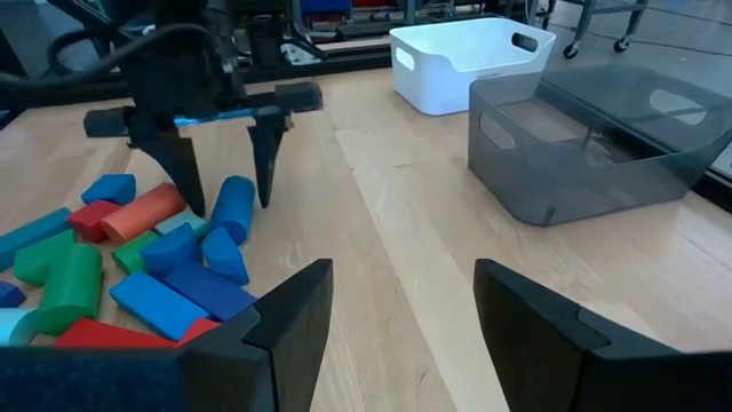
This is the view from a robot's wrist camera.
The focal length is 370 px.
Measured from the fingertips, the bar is 9.0 in away.
